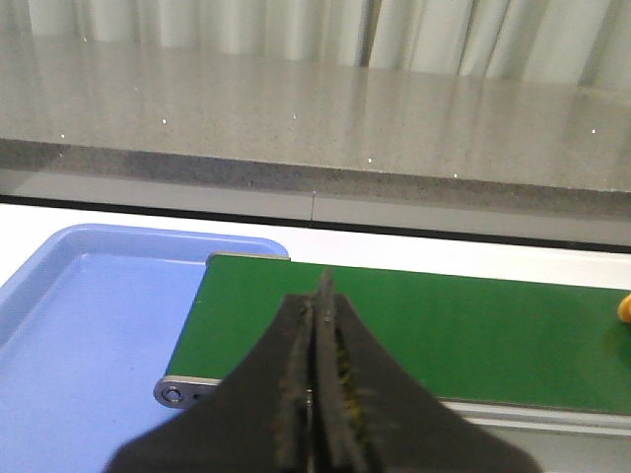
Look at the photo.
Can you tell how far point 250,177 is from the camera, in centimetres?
62.0 cm.
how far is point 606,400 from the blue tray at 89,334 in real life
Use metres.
Around 0.433 m.
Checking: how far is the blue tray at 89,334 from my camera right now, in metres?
The blue tray at 89,334 sits about 0.452 m away.
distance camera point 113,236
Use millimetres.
551 mm, roughly.
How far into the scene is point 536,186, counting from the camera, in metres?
I'd say 0.618 m.
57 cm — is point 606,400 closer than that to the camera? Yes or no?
Yes
